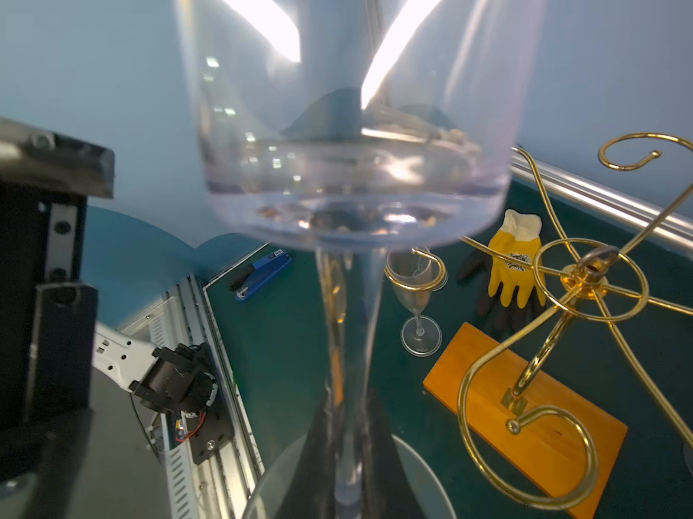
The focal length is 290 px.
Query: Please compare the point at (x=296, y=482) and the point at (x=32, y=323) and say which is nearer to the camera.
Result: point at (x=296, y=482)
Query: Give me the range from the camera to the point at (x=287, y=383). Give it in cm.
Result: 53.9
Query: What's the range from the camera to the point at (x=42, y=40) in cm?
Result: 41.0
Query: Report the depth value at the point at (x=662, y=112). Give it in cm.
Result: 40.2
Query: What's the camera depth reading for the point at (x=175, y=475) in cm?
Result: 50.0
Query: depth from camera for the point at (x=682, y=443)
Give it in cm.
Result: 37.1
